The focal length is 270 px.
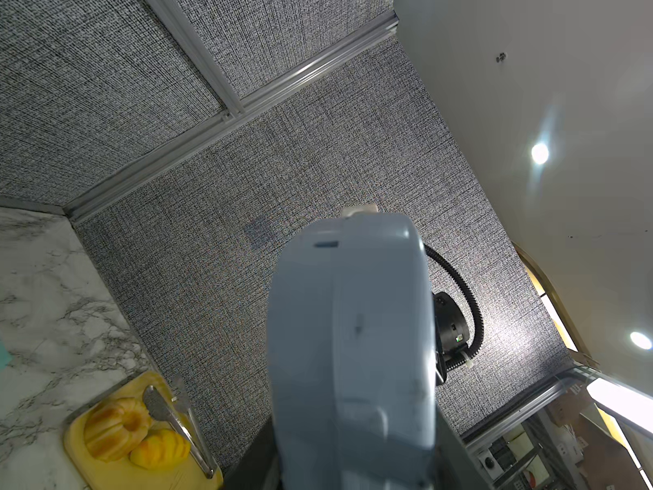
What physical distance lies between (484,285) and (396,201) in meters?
0.324

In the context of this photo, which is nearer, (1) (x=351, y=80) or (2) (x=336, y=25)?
(2) (x=336, y=25)

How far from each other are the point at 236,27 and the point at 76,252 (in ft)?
1.834

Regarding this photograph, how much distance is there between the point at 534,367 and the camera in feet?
2.291

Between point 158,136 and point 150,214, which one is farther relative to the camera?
point 150,214

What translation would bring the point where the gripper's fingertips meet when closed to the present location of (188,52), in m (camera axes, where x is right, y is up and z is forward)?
(-0.253, 0.374, 0.430)

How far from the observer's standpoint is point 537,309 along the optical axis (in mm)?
703

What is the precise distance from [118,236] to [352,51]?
749 mm

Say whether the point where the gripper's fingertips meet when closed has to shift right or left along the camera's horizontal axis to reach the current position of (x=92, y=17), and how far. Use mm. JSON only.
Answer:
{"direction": "left", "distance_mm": 334}

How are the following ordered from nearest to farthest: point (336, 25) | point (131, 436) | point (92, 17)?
point (92, 17) → point (131, 436) → point (336, 25)

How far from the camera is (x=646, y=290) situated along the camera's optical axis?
1.288 m

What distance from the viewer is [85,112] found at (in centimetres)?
54.6

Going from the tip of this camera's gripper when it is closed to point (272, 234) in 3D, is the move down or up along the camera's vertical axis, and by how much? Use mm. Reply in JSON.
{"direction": "up", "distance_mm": 76}

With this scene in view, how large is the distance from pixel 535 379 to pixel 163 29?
110.2cm

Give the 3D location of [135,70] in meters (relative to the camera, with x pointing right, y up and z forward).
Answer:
(-0.331, 0.286, 0.523)

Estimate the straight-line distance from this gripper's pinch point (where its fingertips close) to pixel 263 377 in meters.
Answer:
0.723

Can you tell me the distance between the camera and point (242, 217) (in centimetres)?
74.6

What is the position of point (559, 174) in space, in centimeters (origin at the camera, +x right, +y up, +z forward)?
(120.0, 33.7, 130.1)

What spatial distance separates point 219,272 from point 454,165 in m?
0.687

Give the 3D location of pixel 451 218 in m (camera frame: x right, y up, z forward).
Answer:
(0.347, 0.067, 0.722)

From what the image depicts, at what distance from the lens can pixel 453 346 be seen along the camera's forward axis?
24.3 centimetres

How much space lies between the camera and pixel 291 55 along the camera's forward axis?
2.177ft

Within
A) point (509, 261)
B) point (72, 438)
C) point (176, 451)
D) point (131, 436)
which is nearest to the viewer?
point (72, 438)

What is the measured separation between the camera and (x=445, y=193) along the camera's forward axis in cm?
72.5

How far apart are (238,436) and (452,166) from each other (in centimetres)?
88.5

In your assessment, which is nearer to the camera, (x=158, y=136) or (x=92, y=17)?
(x=92, y=17)

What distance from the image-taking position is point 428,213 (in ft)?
2.379
